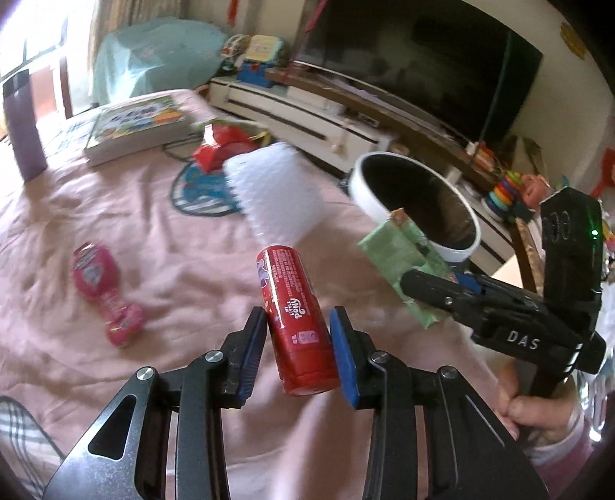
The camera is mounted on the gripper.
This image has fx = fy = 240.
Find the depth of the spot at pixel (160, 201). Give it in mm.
Approximately 207 millimetres.

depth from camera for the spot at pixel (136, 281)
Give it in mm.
The camera is 152 millimetres from the spot at pixel (136, 281).

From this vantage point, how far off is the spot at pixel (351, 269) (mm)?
Its depth is about 203 millimetres.

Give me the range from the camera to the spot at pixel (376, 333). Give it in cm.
16.5 centimetres from the camera.

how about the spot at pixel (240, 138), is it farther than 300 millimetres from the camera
Nope

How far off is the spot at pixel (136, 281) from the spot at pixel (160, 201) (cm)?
About 9.3 centimetres apart.

